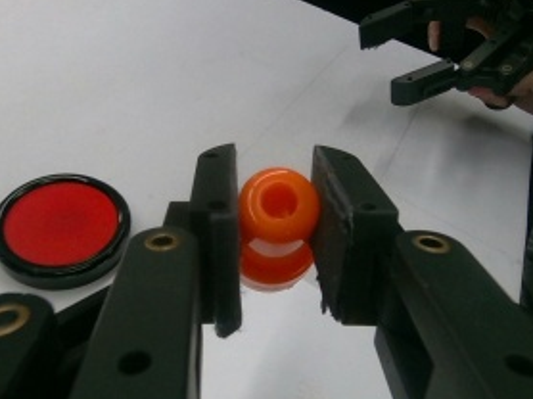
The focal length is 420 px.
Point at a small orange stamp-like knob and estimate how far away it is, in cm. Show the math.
Location: (277, 196)
Edges: (279, 169), (279, 288)
Size in the image = 288 - 169 = 119 px
True size: about 3.1 cm
Distance from the camera = focal length * true size / size in the image = 420 * 3.1 / 119 = 10.9 cm
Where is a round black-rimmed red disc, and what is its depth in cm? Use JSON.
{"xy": [60, 221], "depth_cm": 21.5}
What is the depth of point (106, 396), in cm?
4.8
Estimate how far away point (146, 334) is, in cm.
5.7
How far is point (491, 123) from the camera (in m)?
0.385
